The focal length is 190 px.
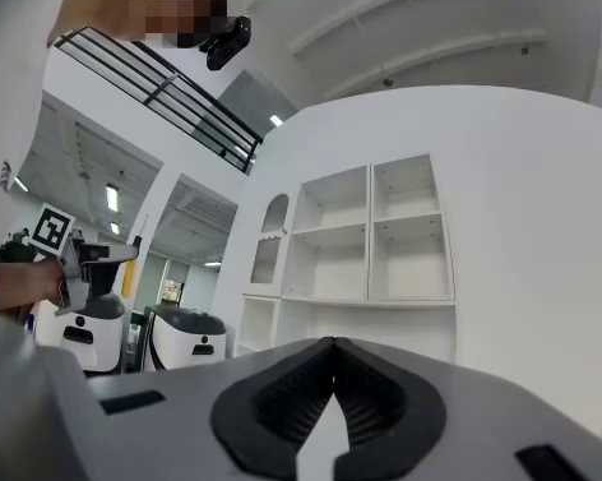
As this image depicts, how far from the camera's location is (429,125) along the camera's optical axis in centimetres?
96.4

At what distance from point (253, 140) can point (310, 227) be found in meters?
2.543

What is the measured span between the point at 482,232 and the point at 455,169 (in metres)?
0.385

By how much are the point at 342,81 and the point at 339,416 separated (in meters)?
5.599

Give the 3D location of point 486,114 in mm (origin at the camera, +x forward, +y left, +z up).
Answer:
(710, -1078, 797)

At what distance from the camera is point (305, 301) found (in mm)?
830

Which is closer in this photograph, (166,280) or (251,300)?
(251,300)

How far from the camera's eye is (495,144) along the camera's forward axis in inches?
25.20

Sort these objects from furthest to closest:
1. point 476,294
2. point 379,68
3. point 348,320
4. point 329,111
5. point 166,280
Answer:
point 166,280 > point 379,68 > point 329,111 > point 348,320 > point 476,294

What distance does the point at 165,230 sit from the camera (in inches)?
158.17

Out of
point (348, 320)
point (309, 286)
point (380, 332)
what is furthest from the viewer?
point (309, 286)

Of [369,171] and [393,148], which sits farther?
[393,148]

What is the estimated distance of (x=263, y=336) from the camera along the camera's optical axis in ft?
3.417

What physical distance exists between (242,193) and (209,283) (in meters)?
5.525

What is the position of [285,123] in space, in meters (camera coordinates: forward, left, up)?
(2.507, 0.267, 1.641)

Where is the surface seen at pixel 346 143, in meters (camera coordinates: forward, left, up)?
(1.414, -0.340, 0.778)

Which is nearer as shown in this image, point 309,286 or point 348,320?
point 348,320

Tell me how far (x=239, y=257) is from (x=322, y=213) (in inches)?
39.64

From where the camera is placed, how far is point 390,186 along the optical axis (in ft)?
3.012

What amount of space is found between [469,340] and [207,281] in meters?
7.522

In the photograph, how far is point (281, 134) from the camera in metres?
2.381

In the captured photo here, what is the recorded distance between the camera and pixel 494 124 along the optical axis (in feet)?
2.185

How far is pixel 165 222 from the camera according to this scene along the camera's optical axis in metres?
3.573
